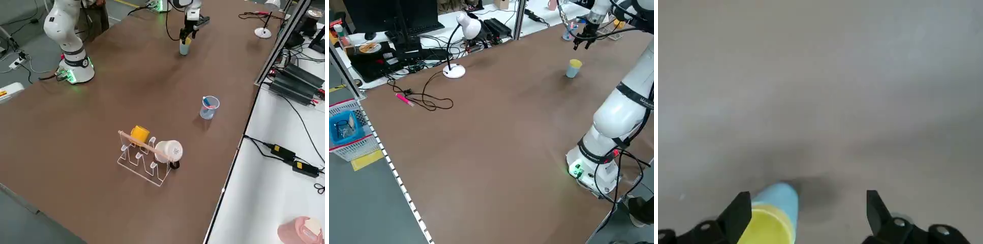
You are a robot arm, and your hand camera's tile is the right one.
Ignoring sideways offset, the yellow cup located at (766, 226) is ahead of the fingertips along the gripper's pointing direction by five centimetres.
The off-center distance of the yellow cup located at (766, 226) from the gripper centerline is five centimetres left.
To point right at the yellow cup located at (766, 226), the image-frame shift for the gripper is down.
